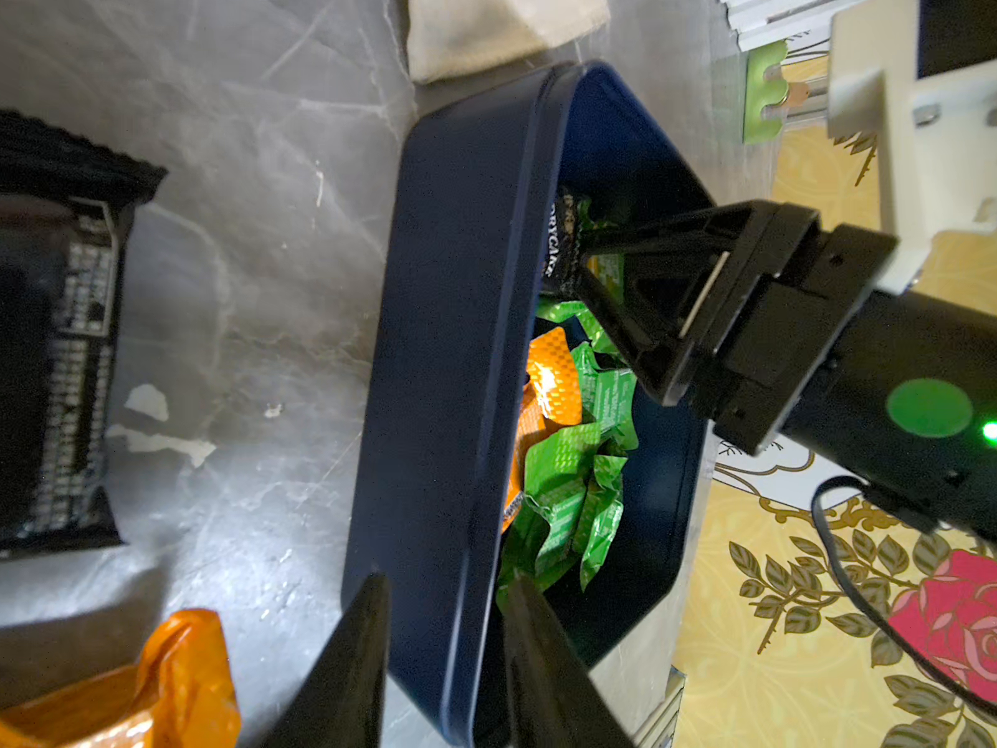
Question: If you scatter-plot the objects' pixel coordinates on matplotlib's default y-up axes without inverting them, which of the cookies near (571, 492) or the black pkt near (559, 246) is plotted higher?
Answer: the cookies

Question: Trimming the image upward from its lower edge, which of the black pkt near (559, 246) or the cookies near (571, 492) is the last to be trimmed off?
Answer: the black pkt

